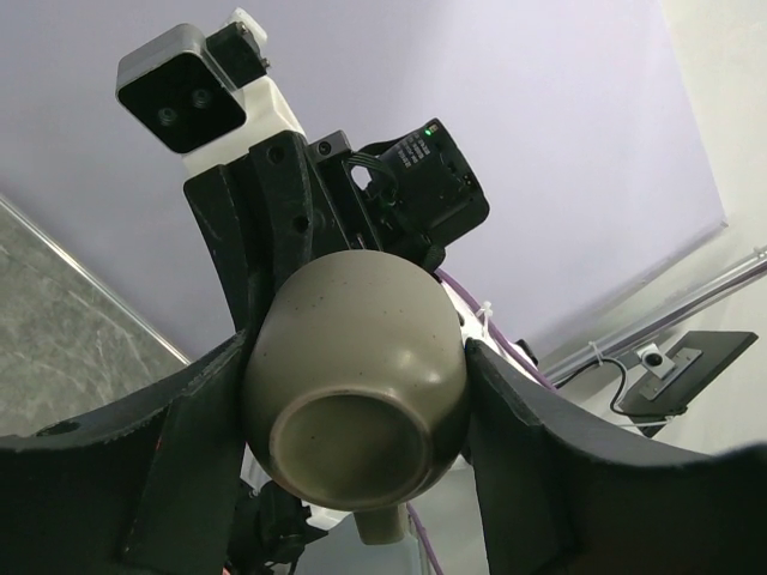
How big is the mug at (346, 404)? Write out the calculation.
Physical size ~ 7.0 cm
Edges: (288, 491), (432, 277)
Size in pixels = sqrt((432 - 288)**2 + (491 - 277)**2) = 258 px
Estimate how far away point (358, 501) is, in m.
0.12
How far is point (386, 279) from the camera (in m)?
0.13
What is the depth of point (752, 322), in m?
0.91
